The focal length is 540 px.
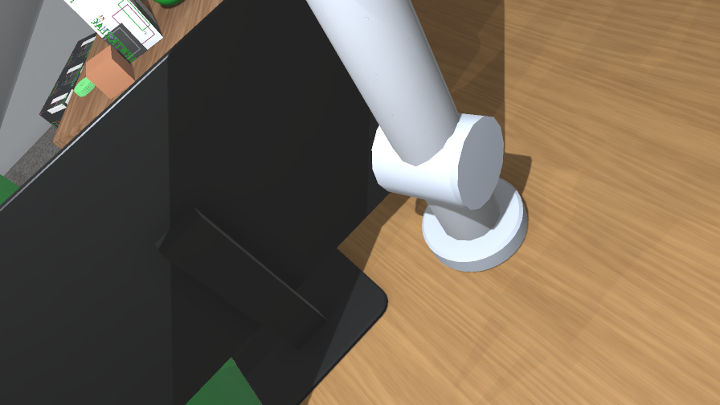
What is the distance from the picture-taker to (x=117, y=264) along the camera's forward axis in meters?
0.56

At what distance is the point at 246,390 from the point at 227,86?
56.07 inches

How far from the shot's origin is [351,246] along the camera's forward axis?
0.82 meters

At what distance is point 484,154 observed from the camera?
591mm

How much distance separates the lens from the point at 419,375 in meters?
0.66

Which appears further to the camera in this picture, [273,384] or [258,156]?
[273,384]

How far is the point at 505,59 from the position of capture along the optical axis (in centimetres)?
89.7

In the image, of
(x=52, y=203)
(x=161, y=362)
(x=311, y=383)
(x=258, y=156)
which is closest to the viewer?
(x=52, y=203)

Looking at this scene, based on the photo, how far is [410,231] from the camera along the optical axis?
0.79 meters

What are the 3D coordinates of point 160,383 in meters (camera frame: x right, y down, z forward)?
(-0.242, 0.220, 0.660)

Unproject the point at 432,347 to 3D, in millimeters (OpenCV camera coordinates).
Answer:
(90, 179, 671)

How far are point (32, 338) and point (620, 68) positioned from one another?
808 mm

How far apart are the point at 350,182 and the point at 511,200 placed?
0.680 feet

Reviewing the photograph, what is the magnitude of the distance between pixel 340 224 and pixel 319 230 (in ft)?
0.11

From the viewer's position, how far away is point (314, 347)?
73.6cm

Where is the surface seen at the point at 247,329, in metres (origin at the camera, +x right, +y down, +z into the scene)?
(-0.146, 0.165, 0.705)

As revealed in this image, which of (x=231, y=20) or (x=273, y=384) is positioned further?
(x=273, y=384)

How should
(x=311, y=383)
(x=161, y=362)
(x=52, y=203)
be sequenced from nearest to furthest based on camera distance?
(x=52, y=203)
(x=161, y=362)
(x=311, y=383)

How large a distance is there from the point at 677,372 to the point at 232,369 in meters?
1.52

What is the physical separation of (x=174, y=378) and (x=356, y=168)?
1.124 ft

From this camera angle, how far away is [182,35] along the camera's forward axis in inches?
29.19

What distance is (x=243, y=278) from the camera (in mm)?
627

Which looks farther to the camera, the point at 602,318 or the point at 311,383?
the point at 311,383
